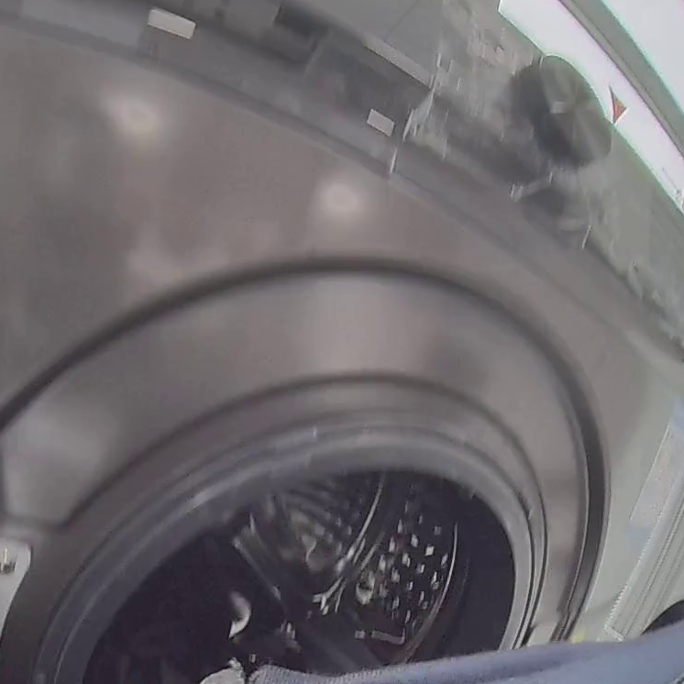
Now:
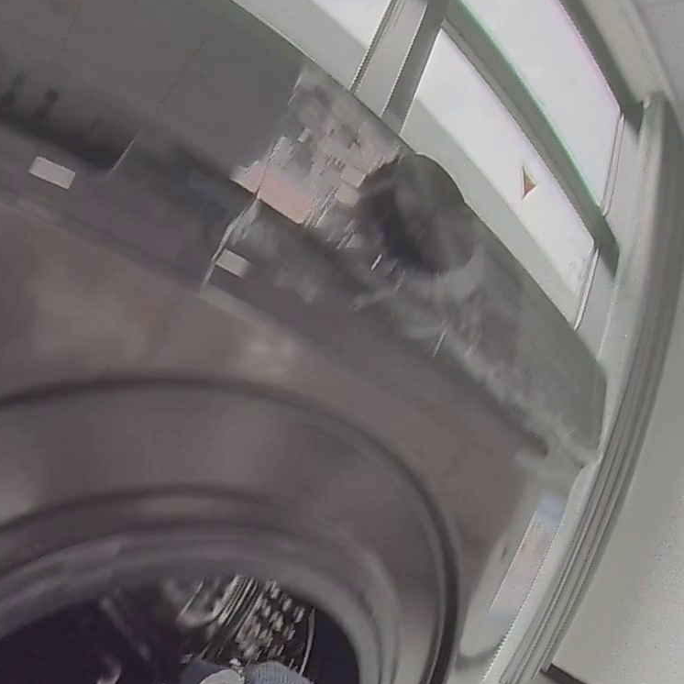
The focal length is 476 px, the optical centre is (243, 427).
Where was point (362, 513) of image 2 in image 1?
[521, 407]
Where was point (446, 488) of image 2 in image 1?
[594, 384]
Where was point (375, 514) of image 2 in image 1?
[532, 409]
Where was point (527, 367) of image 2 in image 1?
[661, 265]
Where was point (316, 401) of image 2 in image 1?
[483, 288]
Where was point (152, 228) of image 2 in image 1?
[336, 119]
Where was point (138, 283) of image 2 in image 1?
[327, 170]
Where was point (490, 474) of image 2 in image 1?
[632, 373]
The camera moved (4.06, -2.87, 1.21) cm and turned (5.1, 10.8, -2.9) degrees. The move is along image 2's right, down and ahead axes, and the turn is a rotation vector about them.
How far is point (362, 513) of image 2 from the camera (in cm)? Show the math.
Match in image 1: (521, 407)
Lens distortion: too large to triangulate
Estimated depth ≈ 25.1 cm
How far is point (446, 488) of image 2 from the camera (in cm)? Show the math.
Match in image 1: (594, 384)
Lens distortion: too large to triangulate
Estimated depth ≈ 26.8 cm
